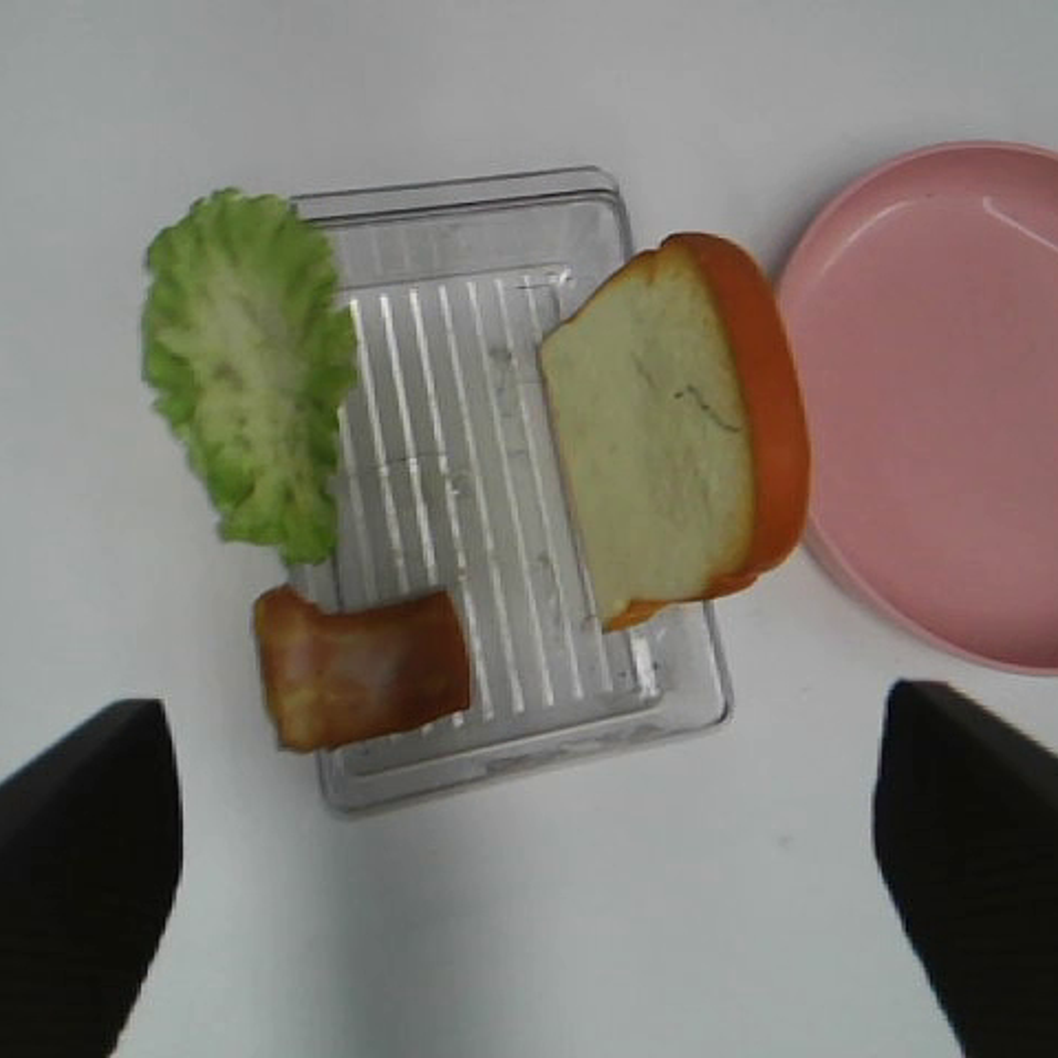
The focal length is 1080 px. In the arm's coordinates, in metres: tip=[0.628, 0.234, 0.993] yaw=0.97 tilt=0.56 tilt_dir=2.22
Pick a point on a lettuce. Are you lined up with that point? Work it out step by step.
Lettuce: pixel (247, 342)
Spot straight below the gripper: (356, 694)
Error right in the picture: about -0.040 m
Error up in the picture: about 0.105 m
Picture right, in the arm's axes = (cos(yaw), sin(yaw)) = (cos(0.97), sin(0.97)) = (0.565, 0.825)
Picture up, in the arm's axes = (-sin(yaw), cos(yaw)) = (-0.825, 0.565)
Move = error right * picture right + error up * picture up = -0.040 * (0.565, 0.825) + 0.105 * (-0.825, 0.565) = (-0.109, 0.026) m
New position = tip + move = (0.628, 0.234) + (-0.109, 0.026) = (0.519, 0.260) m
Distance to move = sqrt((-0.109)^2 + 0.026^2) = 0.112 m
Lined up (within 0.02 m)? 0.112 >= 0.02, so no
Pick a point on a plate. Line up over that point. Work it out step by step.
Plate: pixel (1012, 331)
Spot straight below the gripper: (356, 694)
Error right in the picture: about 0.262 m
Error up in the picture: about 0.148 m
Picture right, in the arm's axes = (cos(yaw), sin(yaw)) = (cos(0.97), sin(0.97)) = (0.565, 0.825)
Picture up, in the arm's axes = (-sin(yaw), cos(yaw)) = (-0.825, 0.565)
Move = error right * picture right + error up * picture up = 0.262 * (0.565, 0.825) + 0.148 * (-0.825, 0.565) = (0.026, 0.300) m
New position = tip + move = (0.628, 0.234) + (0.026, 0.300) = (0.654, 0.534) m
Distance to move = sqrt(0.026^2 + 0.300^2) = 0.301 m
Lined up before moving (within 0.02 m)? 0.301 >= 0.02, so no
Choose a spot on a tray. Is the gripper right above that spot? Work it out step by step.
Tray: pixel (463, 270)
Spot straight below the gripper: (356, 694)
Error right in the picture: about 0.036 m
Error up in the picture: about 0.158 m
Picture right, in the arm's axes = (cos(yaw), sin(yaw)) = (cos(0.97), sin(0.97)) = (0.565, 0.825)
Picture up, in the arm's axes = (-sin(yaw), cos(yaw)) = (-0.825, 0.565)
Move = error right * picture right + error up * picture up = 0.036 * (0.565, 0.825) + 0.158 * (-0.825, 0.565) = (-0.110, 0.119) m
New position = tip + move = (0.628, 0.234) + (-0.110, 0.119) = (0.518, 0.353) m
Distance to move = sqrt((-0.110)^2 + 0.119^2) = 0.162 m
Lined up (within 0.02 m)? 0.162 >= 0.02, so no
